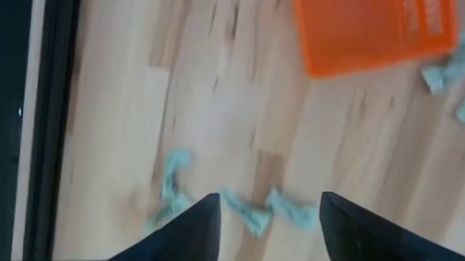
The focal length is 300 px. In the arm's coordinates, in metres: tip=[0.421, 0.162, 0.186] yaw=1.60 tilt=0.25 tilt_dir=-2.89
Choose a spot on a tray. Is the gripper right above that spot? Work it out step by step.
Tray: pixel (375, 24)
Where the gripper would land: (268, 155)
Error right in the picture ≈ 0.097 m
Error up in the picture ≈ 0.120 m
Picture right, in the arm's axes = (cos(yaw), sin(yaw)) = (cos(1.60), sin(1.60)) = (-0.029, 1.000)
Picture up, in the arm's axes = (-sin(yaw), cos(yaw)) = (-1.000, -0.029)
Move = error right * picture right + error up * picture up = 0.097 * (-0.029, 1.000) + 0.120 * (-1.000, -0.029) = (-0.123, 0.094) m
Target = tip + move = (0.421, 0.162) + (-0.123, 0.094) = (0.298, 0.256) m
Distance to move = sqrt((-0.123)^2 + 0.094^2) = 0.155 m
Lined up (within 0.02 m)? 0.155 >= 0.02, so no
